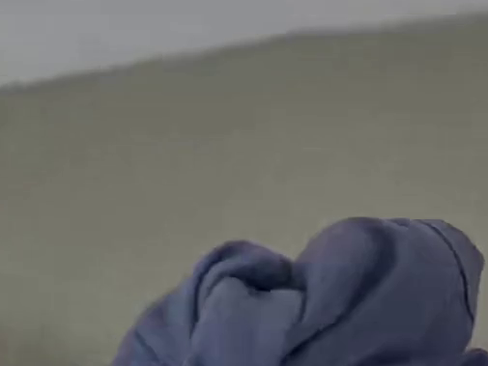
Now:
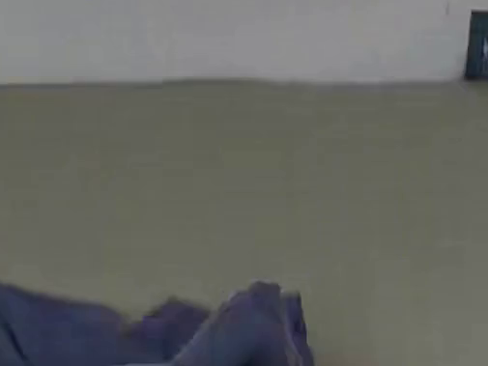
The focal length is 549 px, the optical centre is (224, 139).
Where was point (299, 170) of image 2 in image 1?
[405, 110]
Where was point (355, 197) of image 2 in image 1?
[469, 129]
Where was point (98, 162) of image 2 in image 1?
[192, 132]
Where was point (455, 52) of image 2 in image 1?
out of view
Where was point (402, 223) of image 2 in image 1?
out of view
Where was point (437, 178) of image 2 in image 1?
out of view
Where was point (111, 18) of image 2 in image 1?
out of view
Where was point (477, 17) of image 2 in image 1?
out of view
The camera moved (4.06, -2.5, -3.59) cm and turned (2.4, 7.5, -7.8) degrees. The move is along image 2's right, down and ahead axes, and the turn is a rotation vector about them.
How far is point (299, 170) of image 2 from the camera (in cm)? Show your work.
In image 1: (405, 110)
Lens distortion: too large to triangulate
Estimated depth ≈ 73.7 cm
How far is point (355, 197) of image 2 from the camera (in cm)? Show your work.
In image 1: (469, 129)
Lens distortion: too large to triangulate
Estimated depth ≈ 67.3 cm
